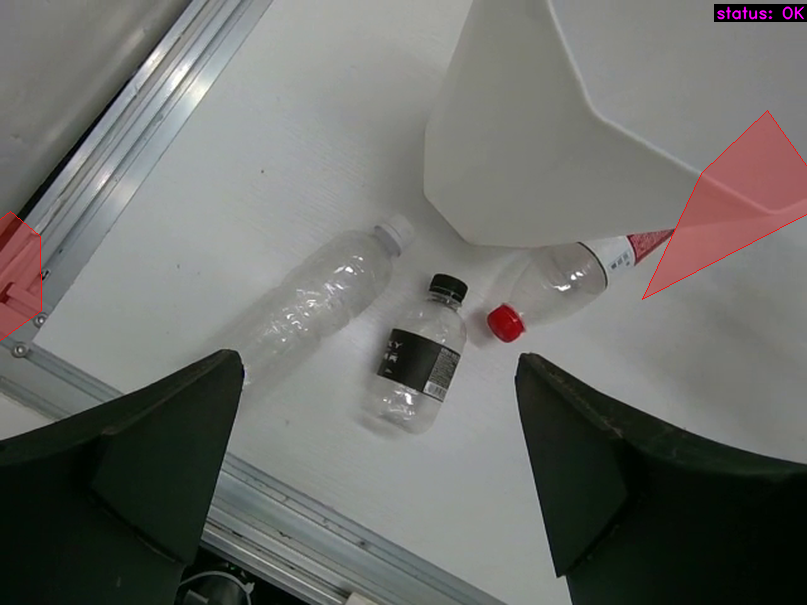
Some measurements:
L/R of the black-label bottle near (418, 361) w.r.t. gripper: right
